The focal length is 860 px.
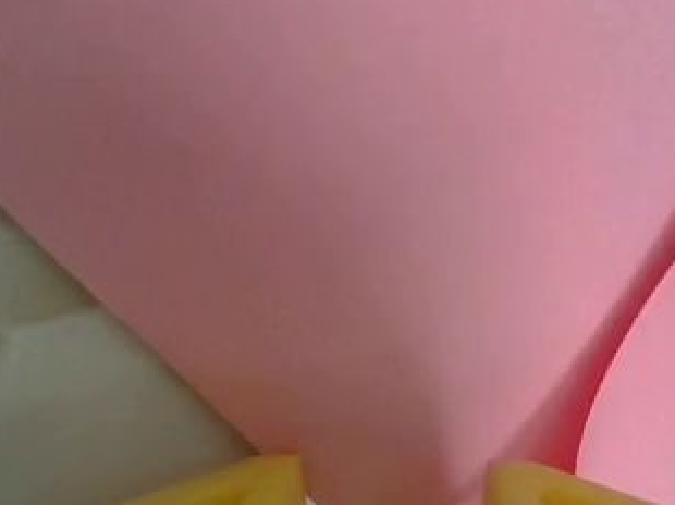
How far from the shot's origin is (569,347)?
4.54 inches

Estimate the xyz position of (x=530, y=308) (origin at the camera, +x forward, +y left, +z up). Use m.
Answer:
(0.110, -0.025, -0.007)

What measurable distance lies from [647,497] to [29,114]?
0.105 metres

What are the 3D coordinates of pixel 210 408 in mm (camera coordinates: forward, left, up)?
(92, 13, -16)

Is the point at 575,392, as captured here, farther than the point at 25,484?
Yes

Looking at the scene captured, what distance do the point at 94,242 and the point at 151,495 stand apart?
2.4 cm

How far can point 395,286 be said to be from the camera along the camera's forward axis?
0.100 m

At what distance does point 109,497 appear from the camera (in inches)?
3.53

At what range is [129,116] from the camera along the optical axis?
0.081 m

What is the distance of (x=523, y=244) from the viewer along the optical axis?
0.107 meters

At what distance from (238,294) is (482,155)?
0.033 meters

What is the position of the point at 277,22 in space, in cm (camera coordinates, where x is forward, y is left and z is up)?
(8.5, 0.6, 2.3)

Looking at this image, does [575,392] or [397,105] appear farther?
[575,392]

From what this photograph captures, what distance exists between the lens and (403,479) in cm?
10.7

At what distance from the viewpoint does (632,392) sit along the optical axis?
0.124m

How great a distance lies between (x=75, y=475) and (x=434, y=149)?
0.167ft

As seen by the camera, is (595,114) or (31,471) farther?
(595,114)

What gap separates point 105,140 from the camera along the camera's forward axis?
8.0 centimetres

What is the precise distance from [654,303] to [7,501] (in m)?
0.087

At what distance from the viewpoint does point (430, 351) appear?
0.104m
